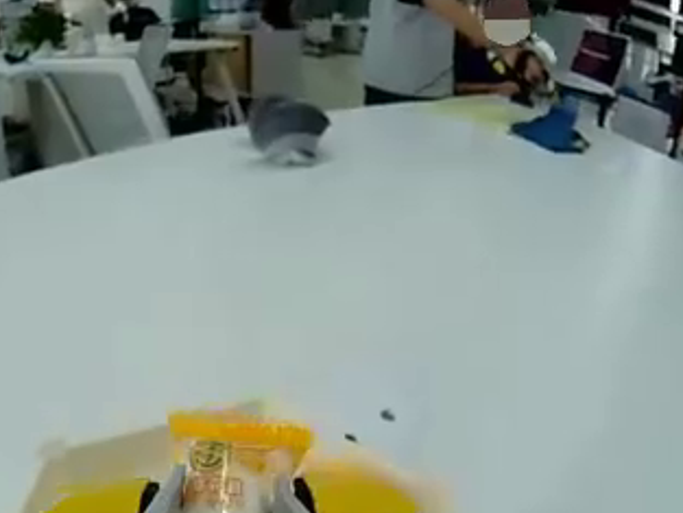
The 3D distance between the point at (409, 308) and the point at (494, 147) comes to 62.8 centimetres.
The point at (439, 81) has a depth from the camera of 128.1 centimetres.
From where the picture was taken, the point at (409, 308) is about 38.1 centimetres away.
